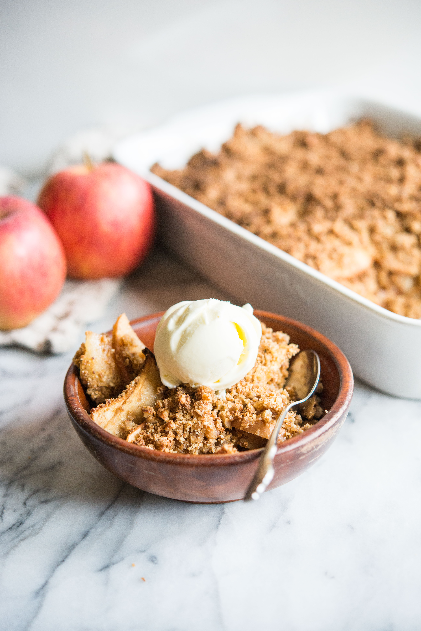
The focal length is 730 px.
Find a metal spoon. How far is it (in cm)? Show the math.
Position in the image: (304, 390)
Edge pixels: (251, 499), (313, 351)
Size in pixels = sqrt((313 - 251)^2 + (499 - 351)^2) = 160 px
Actual size: about 8.1 cm
Distance = focal length * actual size / size in pixels = 730 * 8.1 / 160 = 37.0 cm
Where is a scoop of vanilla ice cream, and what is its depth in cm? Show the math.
Position in the image: (206, 344)
Edge pixels: (155, 354), (261, 332)
Size in pixels = sqrt((261 - 155)^2 + (354 - 332)^2) = 108 px
Actual size: about 5.1 cm
Distance = focal length * actual size / size in pixels = 730 * 5.1 / 108 = 34.5 cm
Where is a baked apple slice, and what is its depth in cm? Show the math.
Position in the image: (110, 360)
Edge pixels: (89, 396), (129, 323)
Size in pixels = sqrt((129 - 89)^2 + (396 - 323)^2) = 83 px
Actual size: about 4.2 cm
Distance = focal length * actual size / size in pixels = 730 * 4.2 / 83 = 36.9 cm
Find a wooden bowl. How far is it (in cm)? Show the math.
Position in the image: (213, 466)
Edge pixels: (97, 459), (349, 401)
Size in pixels = sqrt((349 - 97)^2 + (459 - 401)^2) = 259 px
Actual size: about 11.4 cm
Distance = focal length * actual size / size in pixels = 730 * 11.4 / 259 = 32.1 cm
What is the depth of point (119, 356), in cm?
37.4
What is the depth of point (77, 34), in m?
0.68
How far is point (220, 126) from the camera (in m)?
0.64
